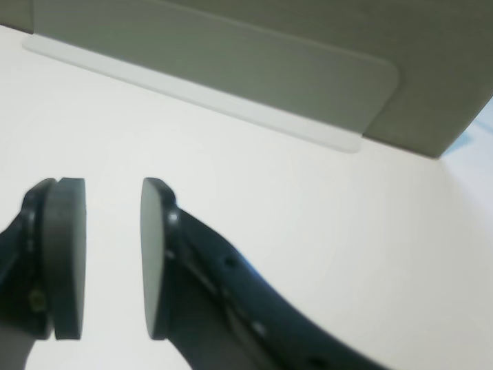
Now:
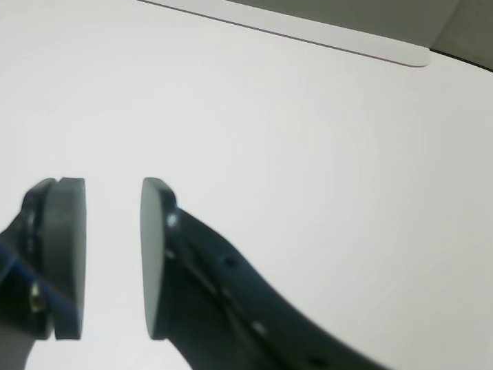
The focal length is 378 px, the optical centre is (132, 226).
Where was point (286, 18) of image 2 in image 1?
[241, 101]
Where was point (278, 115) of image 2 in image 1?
[230, 191]
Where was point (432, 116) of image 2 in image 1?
[361, 195]
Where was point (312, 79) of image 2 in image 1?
[261, 158]
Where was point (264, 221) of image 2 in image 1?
hidden
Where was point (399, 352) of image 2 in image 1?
out of view
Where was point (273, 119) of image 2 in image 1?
[225, 195]
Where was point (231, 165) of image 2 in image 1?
hidden
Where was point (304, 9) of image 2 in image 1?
[256, 95]
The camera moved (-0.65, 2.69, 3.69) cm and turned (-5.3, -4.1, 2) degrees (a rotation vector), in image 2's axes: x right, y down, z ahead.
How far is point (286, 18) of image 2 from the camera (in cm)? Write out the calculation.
Match in image 1: (241, 101)
Lens distortion: small
Corrected for the turn = (241, 101) rotated by (5.3, 4.1, -2) degrees = (270, 53)
Parallax in y = 53 - 18 = 35 px
Pixels from centre = 53 - 226 = -173 px
Depth = (focal length * move down - pixels from centre * move ahead) / parallax = (378 * 2.69 - (-173) * 3.69) / 35 = (1016.82 - (-638.37)) / 35 = 1655.19 / 35 = 47.3 cm
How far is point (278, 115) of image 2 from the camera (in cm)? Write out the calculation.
Match in image 1: (230, 191)
Lens distortion: small
Corrected for the turn = (230, 191) rotated by (5.3, 4.1, -2) degrees = (259, 150)
Parallax in y = 150 - 115 = 35 px
Pixels from centre = 150 - 226 = -76 px
Depth = (focal length * move down - pixels from centre * move ahead) / parallax = (378 * 2.69 - (-76) * 3.69) / 35 = (1016.82 - (-280.44)) / 35 = 1297.26 / 35 = 37.1 cm
